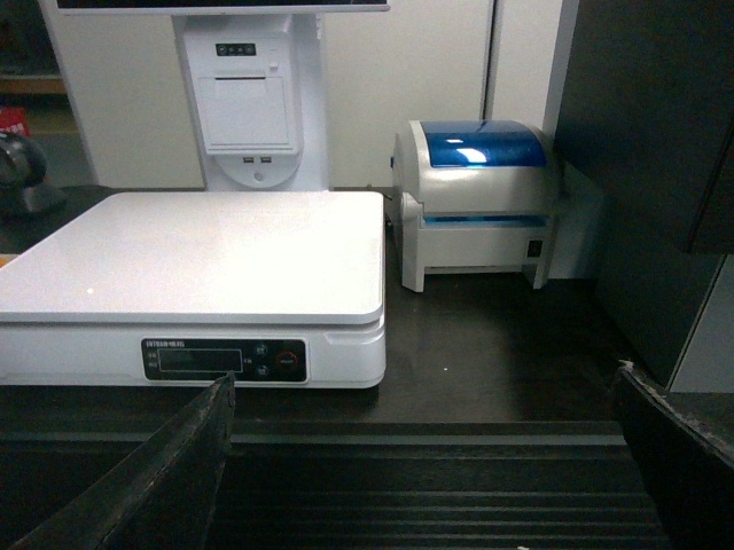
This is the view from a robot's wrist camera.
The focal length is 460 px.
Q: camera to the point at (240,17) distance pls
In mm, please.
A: Approx. 534 millimeters
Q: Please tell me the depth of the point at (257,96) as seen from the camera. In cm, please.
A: Approx. 56.9 centimeters
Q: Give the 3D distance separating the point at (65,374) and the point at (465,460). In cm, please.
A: Approx. 34.1 centimeters
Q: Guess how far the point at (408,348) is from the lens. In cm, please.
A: Approx. 45.8 centimeters
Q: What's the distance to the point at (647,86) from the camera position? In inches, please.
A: Approx. 12.5 inches
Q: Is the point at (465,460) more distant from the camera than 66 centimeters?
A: No
